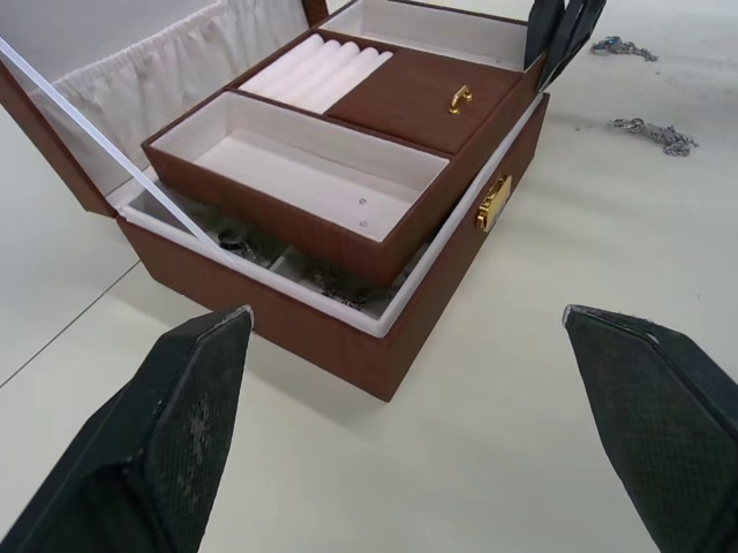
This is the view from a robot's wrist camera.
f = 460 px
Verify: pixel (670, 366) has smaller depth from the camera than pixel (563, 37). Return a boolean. True
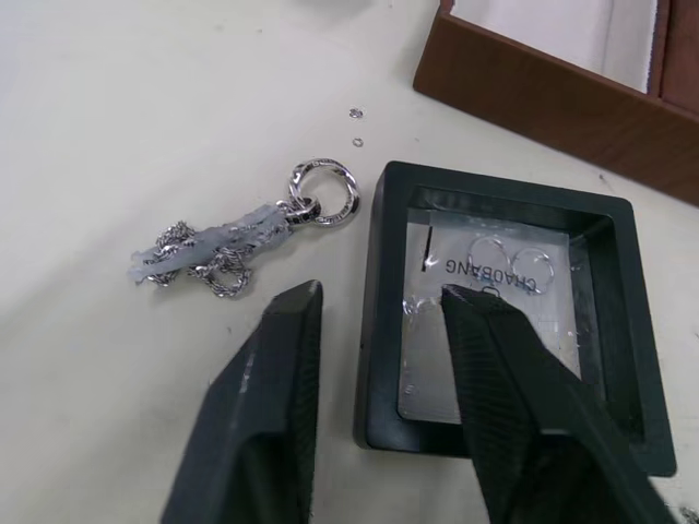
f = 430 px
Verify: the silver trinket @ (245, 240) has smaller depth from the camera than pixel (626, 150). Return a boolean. True
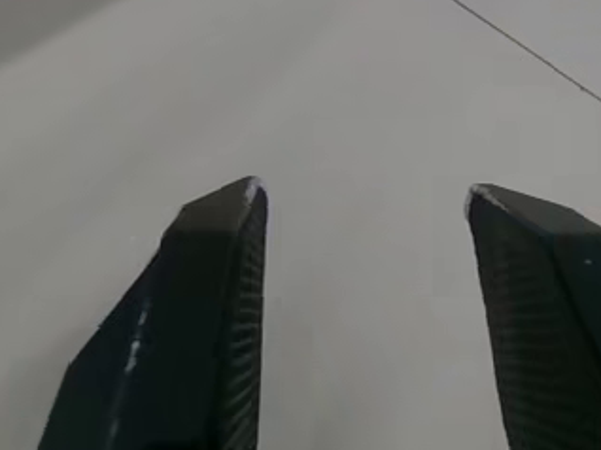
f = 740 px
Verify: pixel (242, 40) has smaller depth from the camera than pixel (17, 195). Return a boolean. False
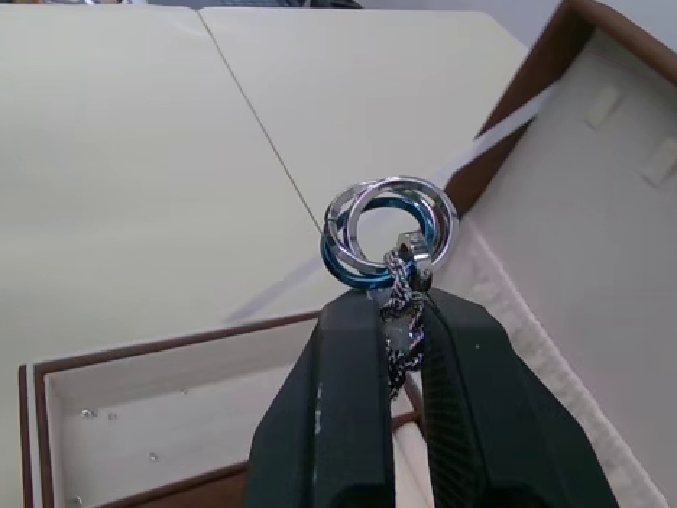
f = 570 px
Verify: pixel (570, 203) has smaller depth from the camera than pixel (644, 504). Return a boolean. False
